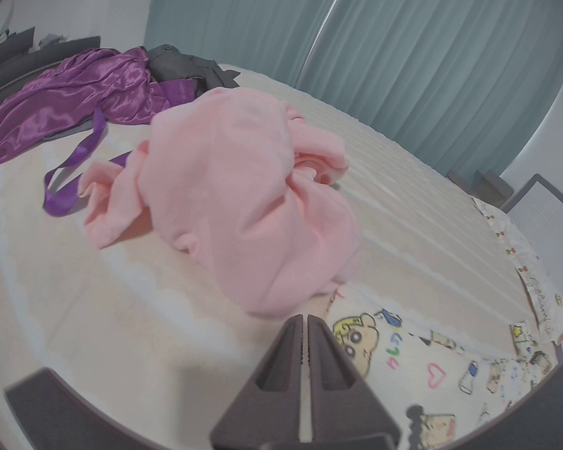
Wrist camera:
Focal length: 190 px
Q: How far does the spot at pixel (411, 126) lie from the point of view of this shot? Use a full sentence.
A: The spot at pixel (411, 126) is at a depth of 95.1 cm.
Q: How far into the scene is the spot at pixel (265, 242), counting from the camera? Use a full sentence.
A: Looking through the camera, the spot at pixel (265, 242) is about 8.0 cm away.
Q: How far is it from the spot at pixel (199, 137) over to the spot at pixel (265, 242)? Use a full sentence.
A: From the spot at pixel (199, 137) to the spot at pixel (265, 242) it is 6.7 cm.
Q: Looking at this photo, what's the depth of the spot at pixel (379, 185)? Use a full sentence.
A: The depth of the spot at pixel (379, 185) is 29.6 cm.
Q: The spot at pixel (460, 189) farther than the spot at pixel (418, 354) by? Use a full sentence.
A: The difference in camera distance, the spot at pixel (460, 189) minus the spot at pixel (418, 354), is 63.2 cm.
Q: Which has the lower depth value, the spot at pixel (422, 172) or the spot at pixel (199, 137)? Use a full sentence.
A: Out of the spot at pixel (422, 172) and the spot at pixel (199, 137), closest to the camera is the spot at pixel (199, 137).
